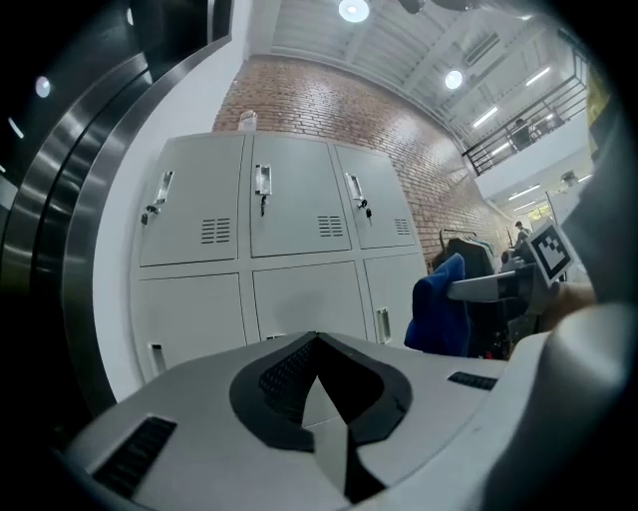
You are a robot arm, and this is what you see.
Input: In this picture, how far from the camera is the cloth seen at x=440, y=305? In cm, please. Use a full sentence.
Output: In camera coordinates, the cloth seen at x=440, y=305 has a depth of 16.7 cm.
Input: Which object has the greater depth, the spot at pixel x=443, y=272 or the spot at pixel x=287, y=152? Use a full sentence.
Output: Comparing the spot at pixel x=287, y=152 and the spot at pixel x=443, y=272, the more distant object is the spot at pixel x=287, y=152.
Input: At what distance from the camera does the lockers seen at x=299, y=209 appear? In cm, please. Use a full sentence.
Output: The camera sees the lockers seen at x=299, y=209 at a depth of 39.1 cm.
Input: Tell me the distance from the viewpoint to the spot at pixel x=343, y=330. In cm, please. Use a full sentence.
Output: Seen from the camera, the spot at pixel x=343, y=330 lies at a depth of 34.9 cm.
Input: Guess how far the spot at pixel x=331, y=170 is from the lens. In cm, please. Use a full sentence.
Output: From where the picture was taken, the spot at pixel x=331, y=170 is about 46.1 cm away.
